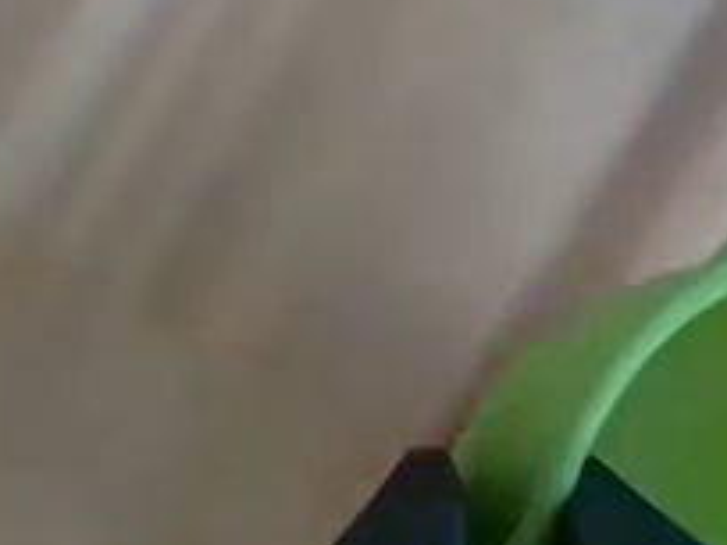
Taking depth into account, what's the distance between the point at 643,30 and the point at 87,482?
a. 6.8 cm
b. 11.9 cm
b
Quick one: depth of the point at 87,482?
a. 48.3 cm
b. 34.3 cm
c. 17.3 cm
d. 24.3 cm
c
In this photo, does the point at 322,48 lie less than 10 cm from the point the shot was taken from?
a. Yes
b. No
b
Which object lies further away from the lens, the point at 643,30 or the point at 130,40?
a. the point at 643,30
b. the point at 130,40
a
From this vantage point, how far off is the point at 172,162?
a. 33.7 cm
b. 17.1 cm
b
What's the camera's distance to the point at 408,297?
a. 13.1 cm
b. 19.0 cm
b
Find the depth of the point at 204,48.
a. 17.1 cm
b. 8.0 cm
a
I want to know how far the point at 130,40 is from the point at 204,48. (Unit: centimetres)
1.1 cm
